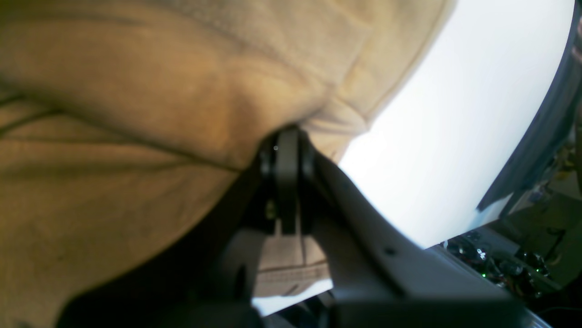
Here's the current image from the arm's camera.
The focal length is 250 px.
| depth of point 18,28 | 0.061 m |
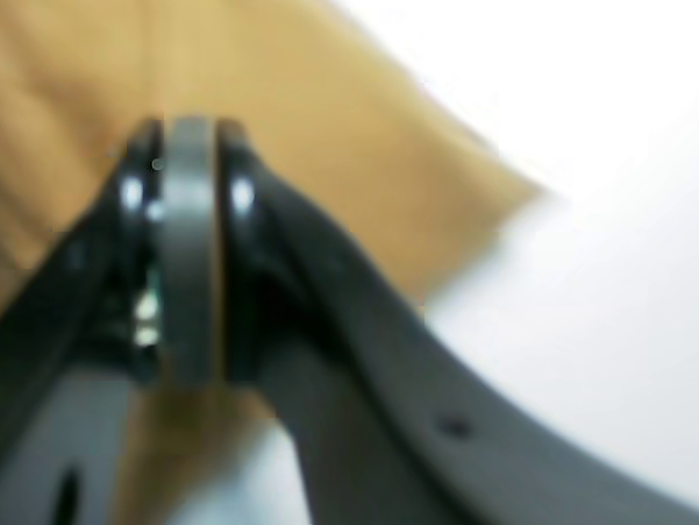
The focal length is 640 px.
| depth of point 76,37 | 0.156 m |
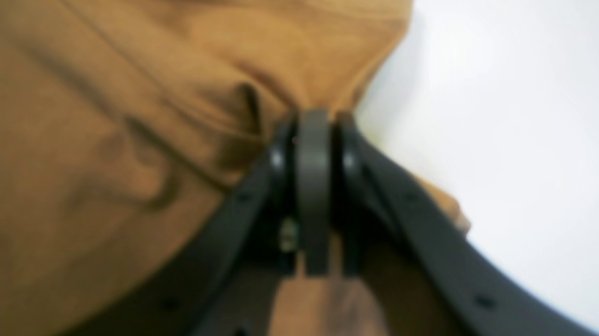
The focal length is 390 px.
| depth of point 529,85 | 0.151 m |
